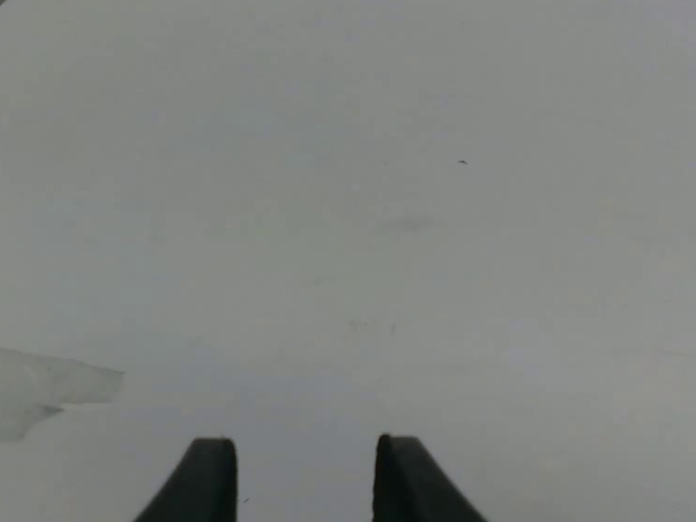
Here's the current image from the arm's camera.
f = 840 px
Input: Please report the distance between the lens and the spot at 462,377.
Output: 27.9 cm.
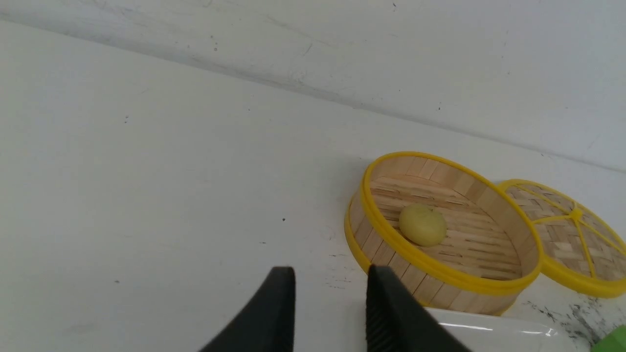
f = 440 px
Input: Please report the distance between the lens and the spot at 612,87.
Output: 82.6 cm.
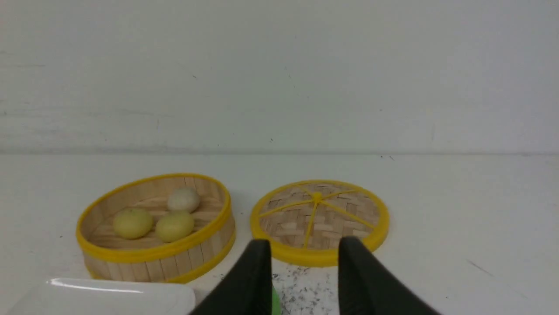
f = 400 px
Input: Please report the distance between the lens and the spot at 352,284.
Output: 9.7 cm.
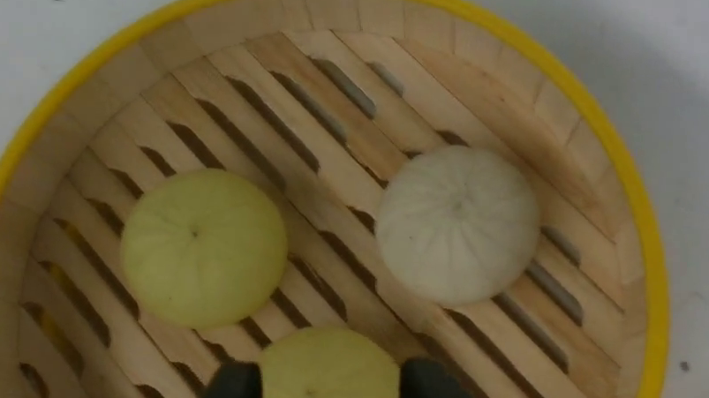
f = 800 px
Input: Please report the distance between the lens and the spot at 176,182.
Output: 26.7 cm.
